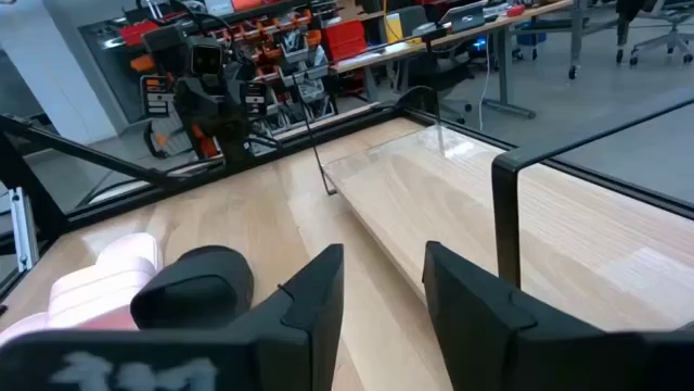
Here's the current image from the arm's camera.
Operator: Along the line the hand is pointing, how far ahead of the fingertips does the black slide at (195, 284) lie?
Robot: The black slide at (195, 284) is 7.3 inches ahead.
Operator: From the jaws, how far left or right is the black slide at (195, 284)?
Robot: Something like 6.1 inches to the left.
